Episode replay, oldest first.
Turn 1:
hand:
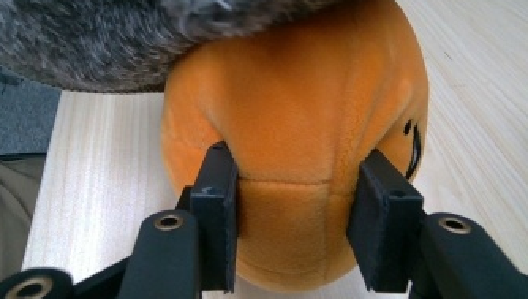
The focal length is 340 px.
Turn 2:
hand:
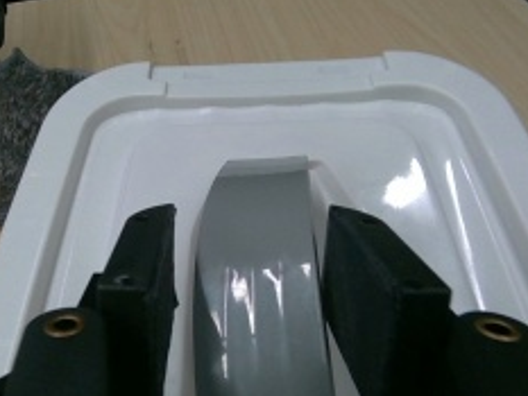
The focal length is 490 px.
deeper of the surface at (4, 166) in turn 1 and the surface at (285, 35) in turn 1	The surface at (4, 166) in turn 1.
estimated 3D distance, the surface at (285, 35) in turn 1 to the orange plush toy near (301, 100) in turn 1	1.5 centimetres.
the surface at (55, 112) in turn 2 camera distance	17.5 centimetres.
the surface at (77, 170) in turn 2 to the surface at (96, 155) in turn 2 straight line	1.0 centimetres.
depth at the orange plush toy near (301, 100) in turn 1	8.1 centimetres.
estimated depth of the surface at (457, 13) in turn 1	40.0 centimetres.
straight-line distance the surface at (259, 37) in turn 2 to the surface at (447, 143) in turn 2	29.5 centimetres.
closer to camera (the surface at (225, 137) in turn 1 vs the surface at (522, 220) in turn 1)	The surface at (225, 137) in turn 1.
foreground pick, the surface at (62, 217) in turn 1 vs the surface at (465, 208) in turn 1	The surface at (62, 217) in turn 1.
